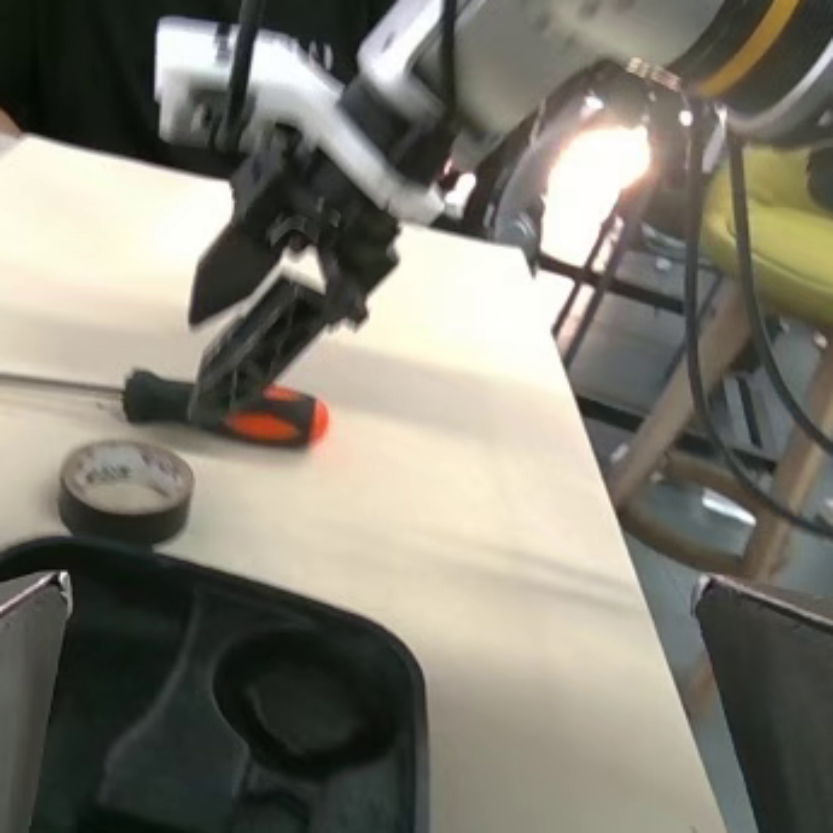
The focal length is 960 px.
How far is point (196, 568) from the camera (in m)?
0.308
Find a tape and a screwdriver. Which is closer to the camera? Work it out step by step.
Tape: at (124, 488), depth: about 34.4 cm
Screwdriver: at (290, 421), depth: about 41.0 cm
Depths: 34.4 < 41.0
Closer to the camera: tape
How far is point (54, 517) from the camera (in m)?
0.340
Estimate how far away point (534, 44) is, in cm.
31.4
